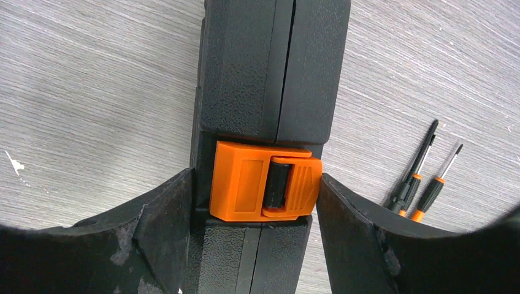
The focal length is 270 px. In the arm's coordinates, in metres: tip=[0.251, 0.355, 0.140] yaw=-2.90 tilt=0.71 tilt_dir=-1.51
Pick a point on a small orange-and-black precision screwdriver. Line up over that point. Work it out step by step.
Small orange-and-black precision screwdriver: pixel (432, 191)
Where the gripper would land: (256, 177)
Gap right in the image: about 0.233 m
Gap up in the image: about -0.066 m
Image right, in the arm's axes = (cos(yaw), sin(yaw)) = (cos(-2.90), sin(-2.90)) = (-0.971, -0.239)
Image up, in the arm's axes = (-sin(yaw), cos(yaw)) = (0.239, -0.971)
Move = gap right * image right + gap up * image up = 0.233 * (-0.971, -0.239) + (-0.066) * (0.239, -0.971) = (-0.242, 0.008) m
Target = tip + move = (0.251, 0.355) + (-0.242, 0.008) = (0.009, 0.363) m
Distance to move = sqrt((-0.242)^2 + 0.008^2) = 0.242 m
Lined up already (within 0.02 m)? 0.242 >= 0.02, so no
